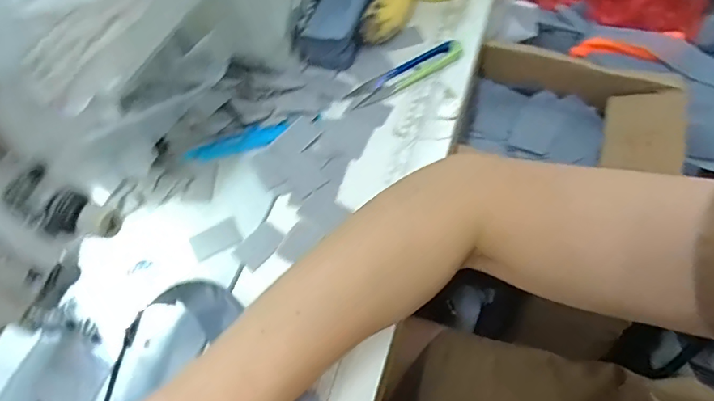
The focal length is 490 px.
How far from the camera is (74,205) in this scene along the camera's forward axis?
25.3cm

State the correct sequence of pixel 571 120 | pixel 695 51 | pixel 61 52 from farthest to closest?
pixel 695 51 → pixel 571 120 → pixel 61 52

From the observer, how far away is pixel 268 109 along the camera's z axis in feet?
1.40

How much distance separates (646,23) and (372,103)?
16.35 inches

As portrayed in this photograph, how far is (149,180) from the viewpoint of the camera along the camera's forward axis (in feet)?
1.33

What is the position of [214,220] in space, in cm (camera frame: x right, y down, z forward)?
(-11.3, 1.6, 39.0)

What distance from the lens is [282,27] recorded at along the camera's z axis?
424 mm

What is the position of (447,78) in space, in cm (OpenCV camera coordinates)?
(8.3, -11.2, 45.1)

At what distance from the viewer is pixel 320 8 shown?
44.6 cm

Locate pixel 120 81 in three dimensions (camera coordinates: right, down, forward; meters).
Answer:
(-0.128, -0.065, 0.266)

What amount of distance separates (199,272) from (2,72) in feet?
0.63

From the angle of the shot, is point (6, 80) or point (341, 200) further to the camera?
point (341, 200)

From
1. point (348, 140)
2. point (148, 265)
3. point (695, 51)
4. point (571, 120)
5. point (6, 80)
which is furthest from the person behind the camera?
point (695, 51)

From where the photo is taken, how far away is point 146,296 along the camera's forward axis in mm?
359

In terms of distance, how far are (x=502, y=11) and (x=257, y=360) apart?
1.706ft

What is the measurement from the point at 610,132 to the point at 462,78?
0.16 meters

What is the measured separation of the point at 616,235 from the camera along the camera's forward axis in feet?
0.73

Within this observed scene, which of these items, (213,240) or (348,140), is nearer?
(213,240)

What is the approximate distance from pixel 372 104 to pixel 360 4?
0.10m

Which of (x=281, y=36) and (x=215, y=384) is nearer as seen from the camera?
(x=215, y=384)

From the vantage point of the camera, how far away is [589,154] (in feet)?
1.59

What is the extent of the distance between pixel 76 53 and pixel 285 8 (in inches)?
8.42

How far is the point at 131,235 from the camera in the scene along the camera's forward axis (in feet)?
1.25
